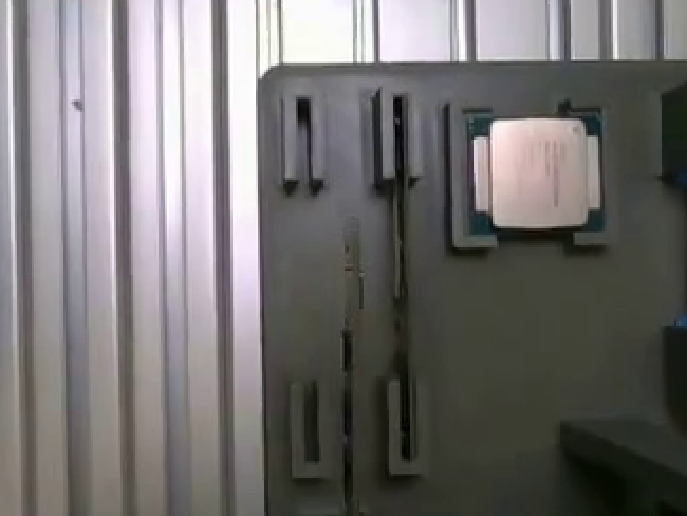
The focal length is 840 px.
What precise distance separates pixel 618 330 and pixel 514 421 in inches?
2.19

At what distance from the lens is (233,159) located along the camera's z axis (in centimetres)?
33.6

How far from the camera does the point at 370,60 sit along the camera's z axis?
0.348m

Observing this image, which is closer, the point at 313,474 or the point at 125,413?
the point at 313,474

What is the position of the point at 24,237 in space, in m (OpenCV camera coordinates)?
(-0.128, -0.008, 0.328)

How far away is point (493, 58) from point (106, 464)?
227 mm

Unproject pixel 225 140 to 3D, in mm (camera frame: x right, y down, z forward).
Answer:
(-48, -47, 339)

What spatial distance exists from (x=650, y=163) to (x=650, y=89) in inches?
1.18

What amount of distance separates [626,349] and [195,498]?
18.3cm

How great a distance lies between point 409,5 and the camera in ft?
1.144

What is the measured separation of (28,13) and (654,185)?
0.261m

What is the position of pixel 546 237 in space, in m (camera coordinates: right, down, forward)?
(0.081, -0.008, 0.340)

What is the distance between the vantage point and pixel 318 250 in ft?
1.088

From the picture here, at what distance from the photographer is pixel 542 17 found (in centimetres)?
35.4

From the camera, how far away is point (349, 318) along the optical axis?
0.330 metres

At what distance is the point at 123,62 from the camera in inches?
13.27

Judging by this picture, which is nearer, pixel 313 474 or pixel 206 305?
pixel 313 474

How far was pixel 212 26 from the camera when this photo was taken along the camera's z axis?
1.119 ft

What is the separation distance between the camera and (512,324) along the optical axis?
0.336 meters

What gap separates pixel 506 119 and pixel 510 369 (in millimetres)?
98
